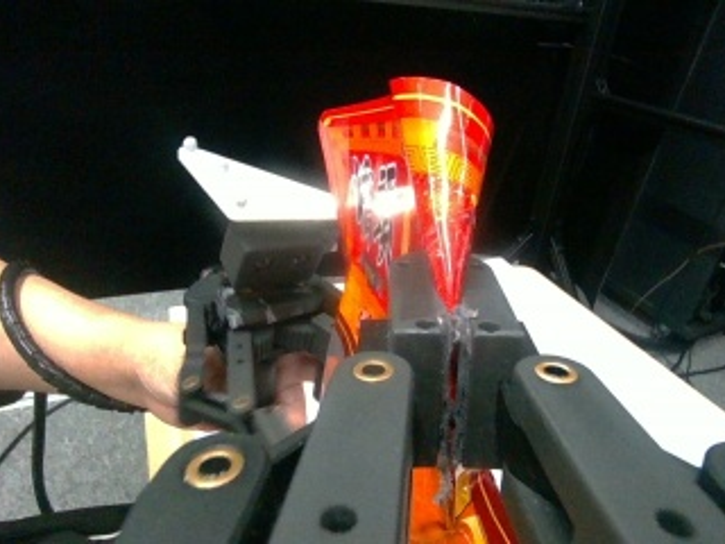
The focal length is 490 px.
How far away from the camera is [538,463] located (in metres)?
0.069

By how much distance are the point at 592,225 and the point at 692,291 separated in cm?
36.5

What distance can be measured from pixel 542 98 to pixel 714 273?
0.803 metres

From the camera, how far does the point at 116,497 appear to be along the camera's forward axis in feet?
3.711

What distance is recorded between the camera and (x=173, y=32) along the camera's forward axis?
1.063m

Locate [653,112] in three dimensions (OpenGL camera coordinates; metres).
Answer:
(0.753, 0.413, -1.230)

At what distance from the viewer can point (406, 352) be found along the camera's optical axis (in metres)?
0.081

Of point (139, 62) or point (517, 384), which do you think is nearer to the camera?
point (517, 384)

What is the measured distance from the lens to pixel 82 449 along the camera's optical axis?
1226 mm

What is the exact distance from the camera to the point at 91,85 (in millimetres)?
1081

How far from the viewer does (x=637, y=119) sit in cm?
127.8

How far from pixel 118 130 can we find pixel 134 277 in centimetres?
41.0

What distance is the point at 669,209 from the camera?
144.5cm

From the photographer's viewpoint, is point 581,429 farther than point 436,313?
No

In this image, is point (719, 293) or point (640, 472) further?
point (719, 293)

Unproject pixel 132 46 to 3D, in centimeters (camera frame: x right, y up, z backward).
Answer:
(-48.6, 47.8, -105.9)

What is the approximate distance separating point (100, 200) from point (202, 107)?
13.72 inches
